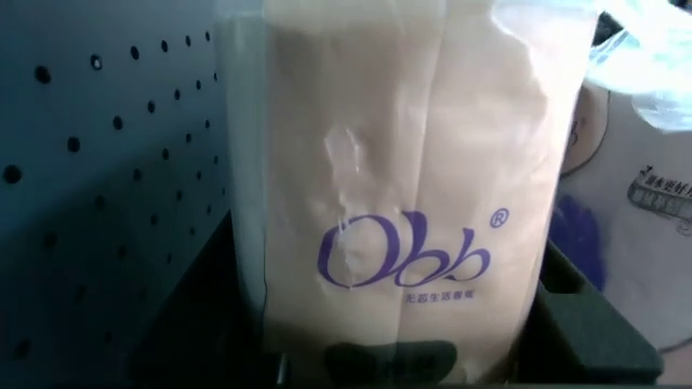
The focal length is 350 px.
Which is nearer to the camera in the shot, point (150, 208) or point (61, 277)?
point (61, 277)

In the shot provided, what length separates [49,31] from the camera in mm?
120

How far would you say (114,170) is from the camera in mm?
152

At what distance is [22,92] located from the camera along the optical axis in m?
0.11

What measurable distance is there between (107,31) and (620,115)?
0.23 metres

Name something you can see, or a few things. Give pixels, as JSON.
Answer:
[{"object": "tissue pack", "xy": [400, 185]}]

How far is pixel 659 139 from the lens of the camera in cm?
14.0

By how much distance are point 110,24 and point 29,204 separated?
0.266 ft

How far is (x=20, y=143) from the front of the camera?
4.45 inches

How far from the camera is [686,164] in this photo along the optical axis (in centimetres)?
12.8

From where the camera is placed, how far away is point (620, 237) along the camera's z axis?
0.538 ft

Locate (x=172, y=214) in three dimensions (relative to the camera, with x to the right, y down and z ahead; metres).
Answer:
(-0.096, 0.008, 0.196)

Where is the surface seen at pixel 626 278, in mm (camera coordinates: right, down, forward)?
(129, 36, 160)

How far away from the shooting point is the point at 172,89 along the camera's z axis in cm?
19.2

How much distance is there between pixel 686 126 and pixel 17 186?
0.23 metres

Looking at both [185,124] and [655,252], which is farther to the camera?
[185,124]

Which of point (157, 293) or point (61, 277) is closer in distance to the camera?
point (61, 277)
